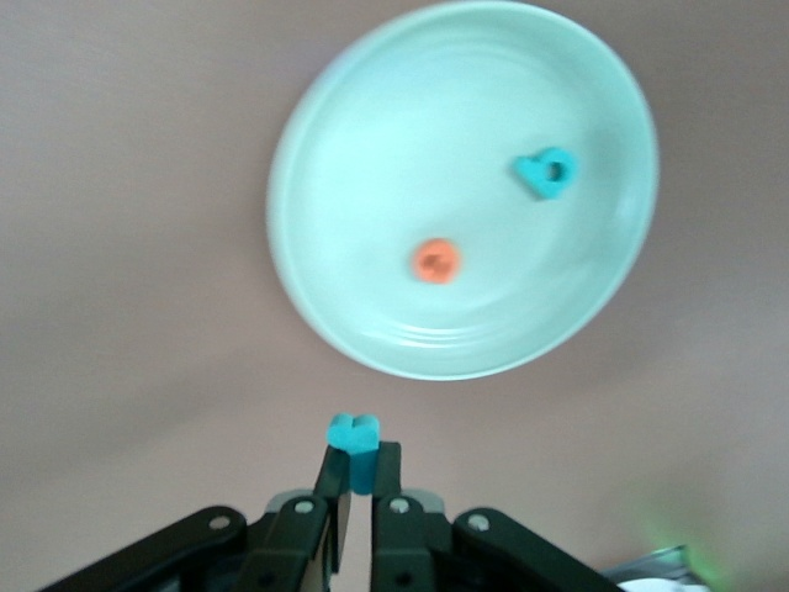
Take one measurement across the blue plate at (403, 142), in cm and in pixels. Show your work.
True size ≈ 19.7 cm
Edge pixels: (319, 333), (606, 46)
Size in pixels = √((606 − 319)² + (333 − 46)²) = 406 px
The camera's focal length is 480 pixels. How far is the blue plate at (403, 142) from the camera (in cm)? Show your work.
Distance = focal length × true size / size in pixels = 480 × 19.7 / 406 = 23.3 cm
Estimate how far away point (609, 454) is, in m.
0.386
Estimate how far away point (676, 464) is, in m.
0.404
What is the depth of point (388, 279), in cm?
27.7
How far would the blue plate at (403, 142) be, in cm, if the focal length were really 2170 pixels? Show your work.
Distance = focal length × true size / size in pixels = 2170 × 19.7 / 406 = 105.3 cm
